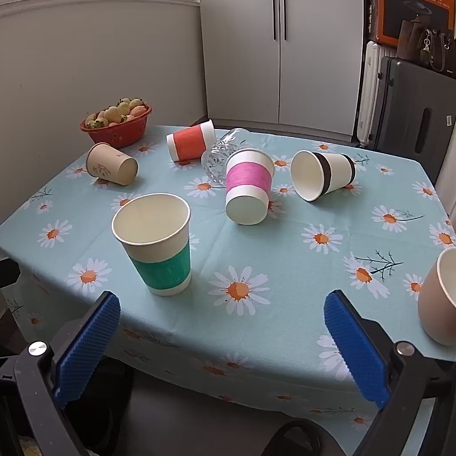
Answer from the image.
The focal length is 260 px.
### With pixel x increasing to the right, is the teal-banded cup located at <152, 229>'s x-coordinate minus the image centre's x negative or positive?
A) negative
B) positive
A)

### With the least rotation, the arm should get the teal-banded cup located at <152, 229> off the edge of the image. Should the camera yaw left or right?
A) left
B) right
B)

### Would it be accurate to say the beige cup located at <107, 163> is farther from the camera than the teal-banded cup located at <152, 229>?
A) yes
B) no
A)

